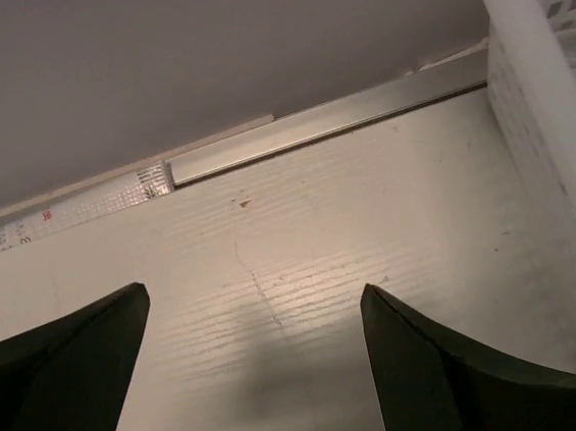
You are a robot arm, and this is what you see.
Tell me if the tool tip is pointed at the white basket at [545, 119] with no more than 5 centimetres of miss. No
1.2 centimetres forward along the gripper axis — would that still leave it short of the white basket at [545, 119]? Yes
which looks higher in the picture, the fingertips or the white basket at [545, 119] The white basket at [545, 119]
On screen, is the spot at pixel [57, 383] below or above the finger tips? Below
